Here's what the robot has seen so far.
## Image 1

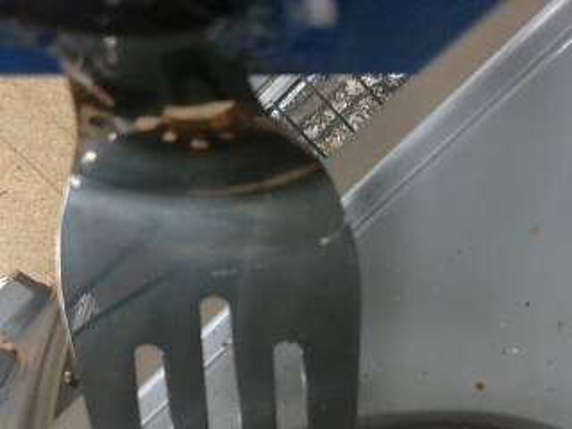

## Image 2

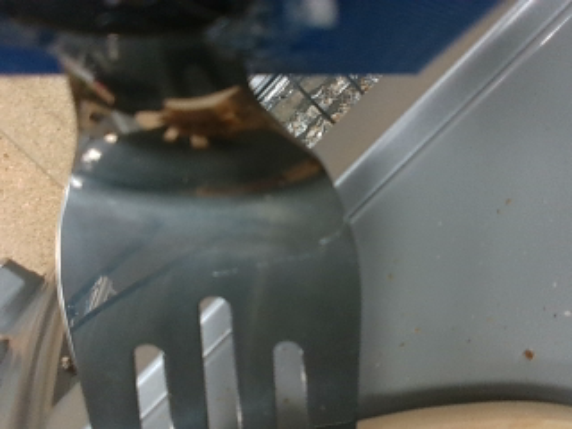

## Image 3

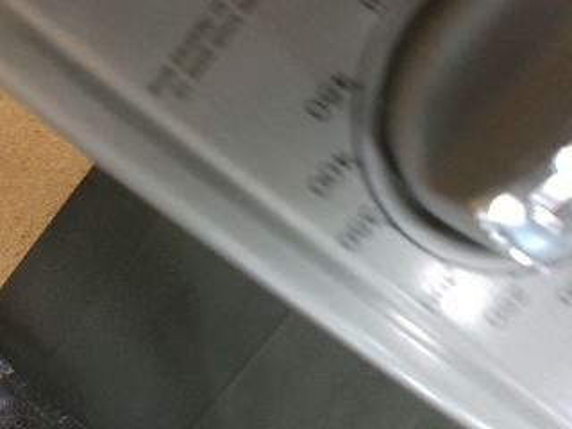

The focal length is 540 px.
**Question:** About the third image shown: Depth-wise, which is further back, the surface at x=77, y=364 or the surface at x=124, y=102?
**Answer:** The surface at x=77, y=364

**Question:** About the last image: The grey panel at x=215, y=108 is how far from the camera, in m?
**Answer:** Approx. 0.067 metres

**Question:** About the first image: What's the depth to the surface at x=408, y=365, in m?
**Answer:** Approx. 0.165 metres

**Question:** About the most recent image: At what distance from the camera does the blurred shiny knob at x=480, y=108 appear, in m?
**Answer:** Approx. 0.059 metres

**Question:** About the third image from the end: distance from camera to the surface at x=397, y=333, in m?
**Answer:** Approx. 0.163 metres

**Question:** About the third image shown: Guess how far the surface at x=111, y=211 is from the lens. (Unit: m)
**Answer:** Approx. 0.438 metres

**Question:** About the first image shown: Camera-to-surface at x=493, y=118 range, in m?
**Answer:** Approx. 0.148 metres

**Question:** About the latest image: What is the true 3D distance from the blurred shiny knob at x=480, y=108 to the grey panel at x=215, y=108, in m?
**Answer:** Approx. 0.031 metres

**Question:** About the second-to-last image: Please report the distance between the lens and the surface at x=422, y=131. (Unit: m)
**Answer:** Approx. 0.135 metres

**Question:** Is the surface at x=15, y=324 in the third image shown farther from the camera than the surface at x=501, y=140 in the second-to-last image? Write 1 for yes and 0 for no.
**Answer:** 1

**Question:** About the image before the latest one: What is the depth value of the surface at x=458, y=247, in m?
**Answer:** Approx. 0.142 metres

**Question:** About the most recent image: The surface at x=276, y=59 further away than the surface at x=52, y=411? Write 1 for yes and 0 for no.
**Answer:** 0

